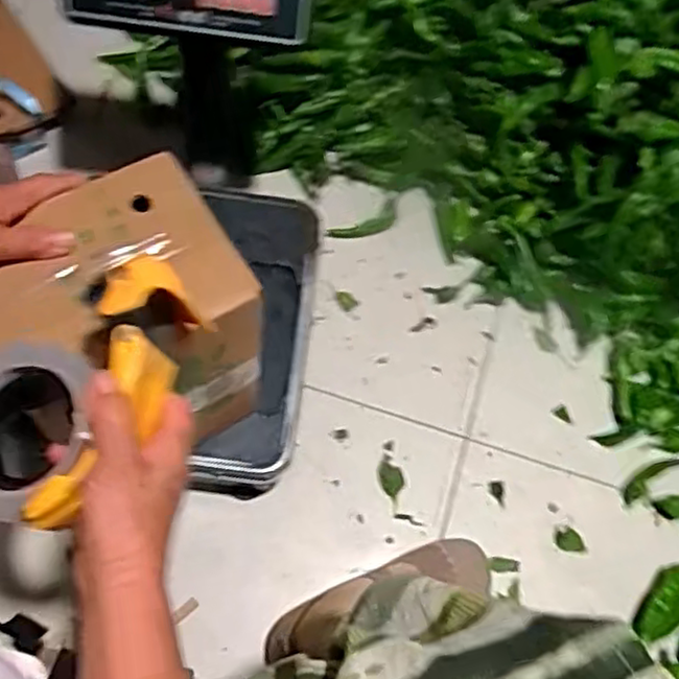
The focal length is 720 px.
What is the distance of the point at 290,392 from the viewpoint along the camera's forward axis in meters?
0.76

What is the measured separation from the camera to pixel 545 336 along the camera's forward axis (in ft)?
2.99

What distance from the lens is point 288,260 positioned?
0.82 metres

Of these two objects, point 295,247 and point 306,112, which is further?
point 306,112

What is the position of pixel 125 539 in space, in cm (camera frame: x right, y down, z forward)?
(-11.1, 10.4, 36.4)

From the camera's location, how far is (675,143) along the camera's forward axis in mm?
812

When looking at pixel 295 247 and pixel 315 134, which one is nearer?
pixel 295 247

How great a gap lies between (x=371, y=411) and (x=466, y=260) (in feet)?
0.77

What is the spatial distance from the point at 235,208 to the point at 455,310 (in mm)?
301

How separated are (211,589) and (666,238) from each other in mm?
646

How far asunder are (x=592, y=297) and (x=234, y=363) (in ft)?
1.67

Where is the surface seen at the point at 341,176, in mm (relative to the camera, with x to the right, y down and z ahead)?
(0, -220, 983)

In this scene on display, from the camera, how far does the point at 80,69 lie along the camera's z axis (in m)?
1.03

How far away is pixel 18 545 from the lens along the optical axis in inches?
28.73

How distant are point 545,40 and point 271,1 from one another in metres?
0.39

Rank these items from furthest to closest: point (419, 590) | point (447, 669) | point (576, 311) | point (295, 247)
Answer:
point (576, 311) > point (295, 247) > point (419, 590) > point (447, 669)

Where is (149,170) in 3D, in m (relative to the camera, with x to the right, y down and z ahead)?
(-0.146, -0.129, 0.548)

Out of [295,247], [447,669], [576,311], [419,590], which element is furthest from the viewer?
[576,311]

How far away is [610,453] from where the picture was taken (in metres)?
0.85

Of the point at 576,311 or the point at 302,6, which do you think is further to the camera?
the point at 576,311

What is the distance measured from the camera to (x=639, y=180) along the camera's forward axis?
32.02 inches

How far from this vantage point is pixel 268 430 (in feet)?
2.40

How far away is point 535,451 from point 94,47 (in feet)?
2.62
